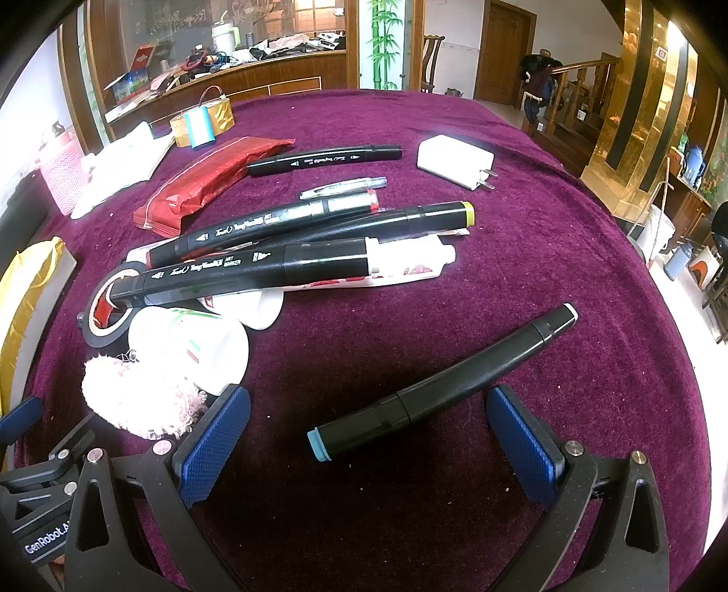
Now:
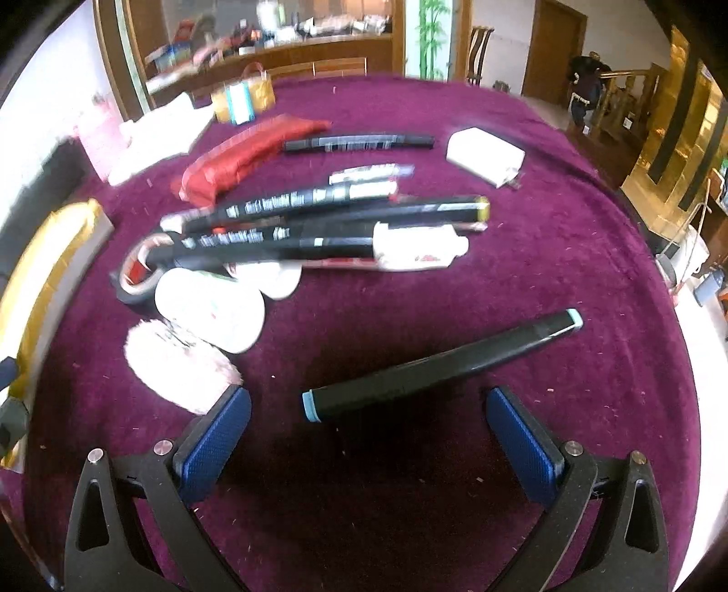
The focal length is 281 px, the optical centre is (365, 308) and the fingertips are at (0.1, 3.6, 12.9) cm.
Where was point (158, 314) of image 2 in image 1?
[133, 357]
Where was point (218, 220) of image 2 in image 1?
[188, 248]
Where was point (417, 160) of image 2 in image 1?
[387, 171]
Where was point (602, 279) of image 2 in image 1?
[586, 269]
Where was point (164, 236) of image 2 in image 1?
[130, 271]
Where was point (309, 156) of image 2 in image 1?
[275, 176]
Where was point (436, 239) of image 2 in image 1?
[425, 249]
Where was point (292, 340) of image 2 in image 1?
[282, 373]
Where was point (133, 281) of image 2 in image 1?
[103, 323]
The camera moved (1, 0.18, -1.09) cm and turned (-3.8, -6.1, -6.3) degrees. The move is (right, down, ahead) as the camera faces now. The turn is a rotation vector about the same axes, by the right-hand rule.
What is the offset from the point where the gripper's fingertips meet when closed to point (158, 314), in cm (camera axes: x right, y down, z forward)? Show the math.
Same point in image 1: (133, 357)
Lens distortion: too large to triangulate
Depth ≈ 14.5 cm
Right of the camera ≈ -13.4 cm
Down from the camera ≈ 0.4 cm
Offset = (right, down, depth) - fingertips = (-13.4, 0.4, 14.5) - (0.1, 3.6, 12.9) = (-13.5, -3.2, 1.6) cm
Is that point where the fingertips would close? no
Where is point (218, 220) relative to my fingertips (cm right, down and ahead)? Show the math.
Same point in image 1: (188, 248)
Lens distortion: too large to triangulate
Depth ≈ 15.3 cm
Right of the camera ≈ -9.3 cm
Down from the camera ≈ -5.5 cm
Offset = (right, down, depth) - fingertips = (-9.3, -5.5, 15.3) - (0.1, 3.6, 12.9) = (-9.4, -9.1, 2.4) cm
Is that point where the fingertips would close? no
